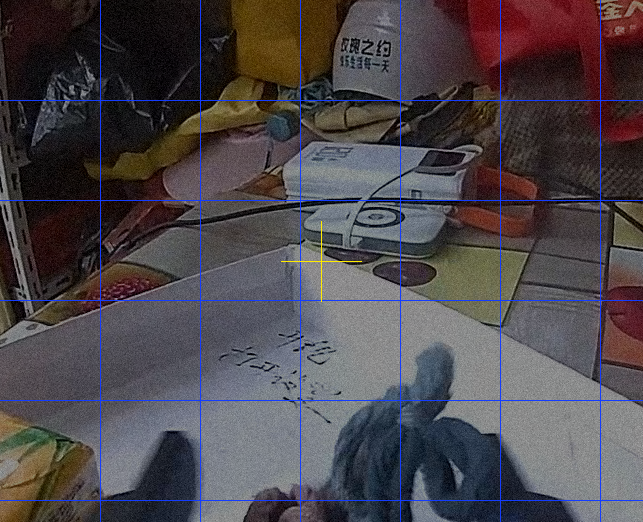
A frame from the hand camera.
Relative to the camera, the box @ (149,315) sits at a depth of 0.269 m.
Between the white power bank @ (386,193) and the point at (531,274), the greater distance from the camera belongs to the white power bank @ (386,193).
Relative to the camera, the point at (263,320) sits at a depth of 0.305 m.
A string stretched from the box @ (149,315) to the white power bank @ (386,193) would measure 0.216 m.
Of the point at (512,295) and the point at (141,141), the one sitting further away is the point at (141,141).
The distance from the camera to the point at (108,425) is 0.240 m.
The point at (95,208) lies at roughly 1.042 m from the camera.
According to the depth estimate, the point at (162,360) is 0.274 m from the camera.
